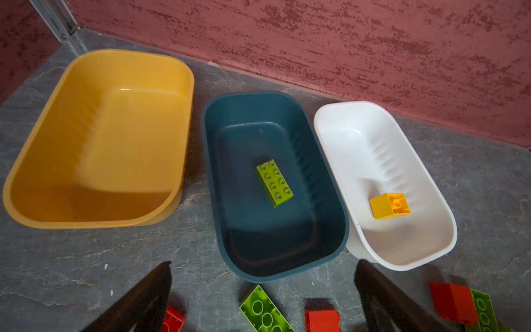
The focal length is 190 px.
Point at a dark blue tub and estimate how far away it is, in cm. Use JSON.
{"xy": [257, 127], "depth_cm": 34.6}
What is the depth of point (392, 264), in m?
0.225
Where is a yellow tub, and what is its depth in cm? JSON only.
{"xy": [98, 170], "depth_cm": 26.5}
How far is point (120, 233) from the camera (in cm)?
24.1
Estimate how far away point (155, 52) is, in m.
0.383
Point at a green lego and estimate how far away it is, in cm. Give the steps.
Pixel: (277, 189)
Edge pixels: (263, 188), (283, 177)
Span in the image = √((283 - 263)² + (188 - 177)²) = 23 px
Real span ≈ 3.4 cm
Distance from the camera = focal length × real span / span in the image = 190 × 3.4 / 23 = 28.1 cm
